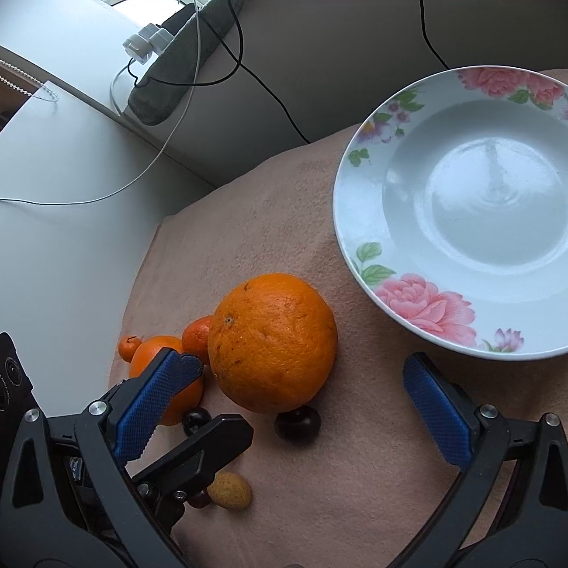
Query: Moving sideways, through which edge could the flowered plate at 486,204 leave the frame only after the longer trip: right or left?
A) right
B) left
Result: B
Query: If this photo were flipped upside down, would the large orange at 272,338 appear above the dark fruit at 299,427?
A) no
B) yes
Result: A
